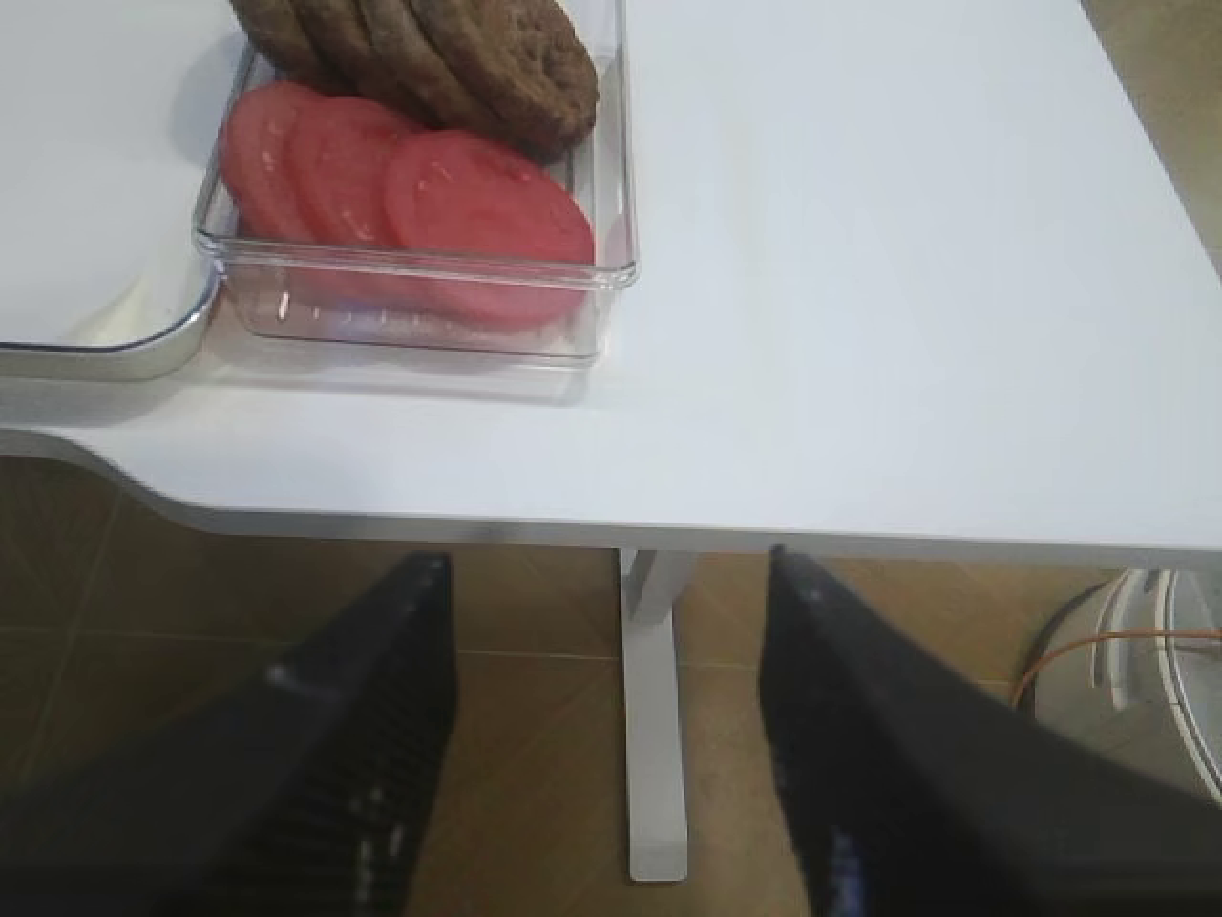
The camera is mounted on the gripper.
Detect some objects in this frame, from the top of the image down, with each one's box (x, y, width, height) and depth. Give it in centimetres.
clear plastic container: [195, 0, 443, 367], 29.1 cm
brown cooked patty: [411, 0, 189, 155], 35.5 cm
brown cooked patty: [292, 0, 143, 124], 32.2 cm
brown cooked patty: [231, 0, 115, 92], 31.4 cm
brown cooked patty: [359, 0, 151, 139], 32.3 cm
metal tray: [0, 0, 244, 380], 35.8 cm

